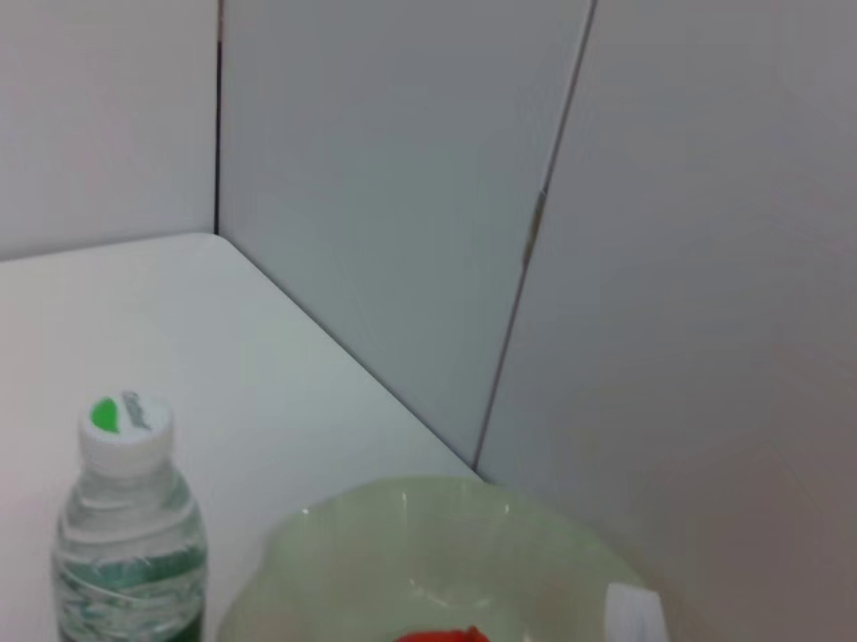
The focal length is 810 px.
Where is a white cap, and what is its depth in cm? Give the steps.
Location: (126, 428)
Edges: (126, 391), (126, 476)
Span in the image = 476 - 391 = 85 px
Physical span ≈ 3.2 cm
Depth = focal length × physical span / span in the image = 810 × 3.2 / 85 = 30.5 cm
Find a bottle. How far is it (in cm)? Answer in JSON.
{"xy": [129, 555], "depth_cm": 30.9}
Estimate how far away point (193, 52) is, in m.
0.718
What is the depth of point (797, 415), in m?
0.370
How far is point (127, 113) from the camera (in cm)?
71.3
